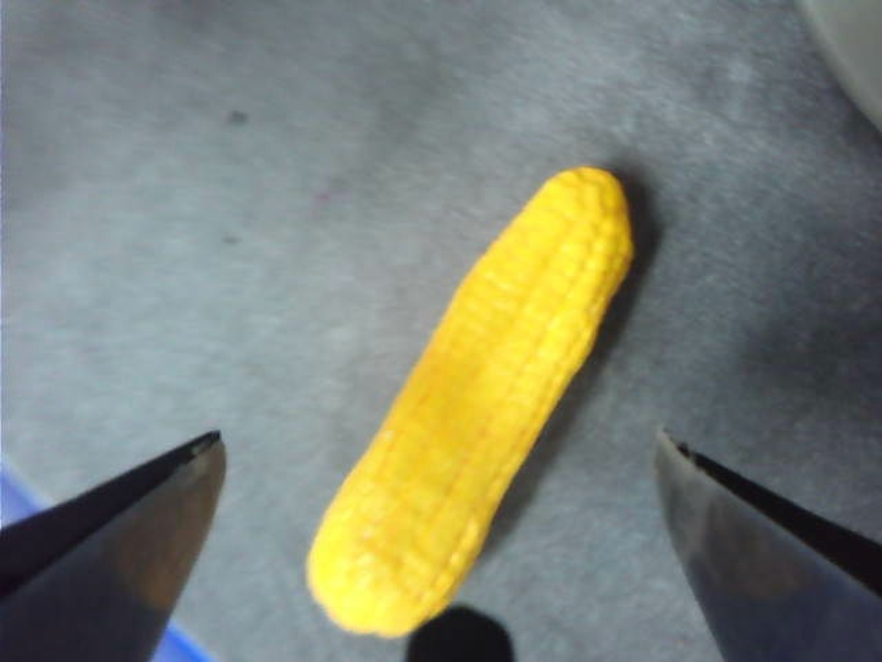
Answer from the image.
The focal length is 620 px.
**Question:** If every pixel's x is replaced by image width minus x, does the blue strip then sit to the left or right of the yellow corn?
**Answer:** right

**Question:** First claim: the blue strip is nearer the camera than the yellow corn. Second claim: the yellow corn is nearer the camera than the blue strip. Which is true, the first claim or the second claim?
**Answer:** the second claim

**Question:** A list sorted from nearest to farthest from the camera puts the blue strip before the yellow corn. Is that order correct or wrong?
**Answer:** wrong

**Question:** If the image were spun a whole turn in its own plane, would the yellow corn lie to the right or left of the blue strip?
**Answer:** right

